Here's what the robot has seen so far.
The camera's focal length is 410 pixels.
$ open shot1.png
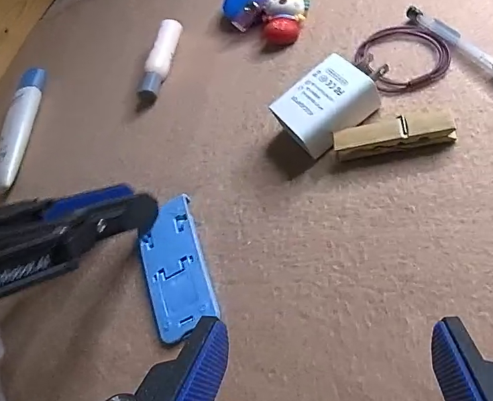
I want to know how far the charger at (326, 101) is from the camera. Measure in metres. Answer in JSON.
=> {"estimate_m": 0.196}
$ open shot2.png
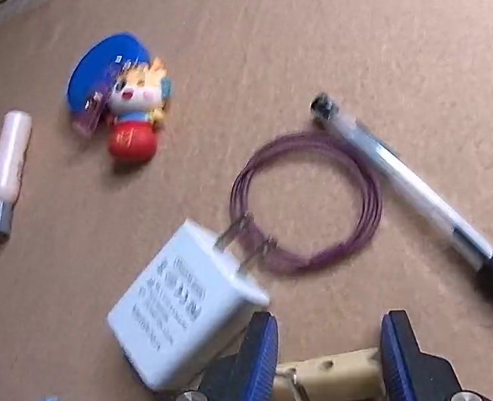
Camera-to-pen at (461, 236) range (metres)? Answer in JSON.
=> {"estimate_m": 0.113}
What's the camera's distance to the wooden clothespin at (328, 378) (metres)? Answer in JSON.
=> {"estimate_m": 0.113}
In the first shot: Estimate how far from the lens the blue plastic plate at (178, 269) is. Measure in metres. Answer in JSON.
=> {"estimate_m": 0.218}
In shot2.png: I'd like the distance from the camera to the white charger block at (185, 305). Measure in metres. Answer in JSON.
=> {"estimate_m": 0.126}
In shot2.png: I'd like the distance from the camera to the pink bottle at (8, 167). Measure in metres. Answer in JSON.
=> {"estimate_m": 0.213}
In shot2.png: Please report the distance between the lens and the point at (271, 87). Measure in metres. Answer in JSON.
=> {"estimate_m": 0.167}
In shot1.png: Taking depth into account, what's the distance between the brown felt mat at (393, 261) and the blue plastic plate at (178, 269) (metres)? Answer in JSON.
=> {"estimate_m": 0.111}
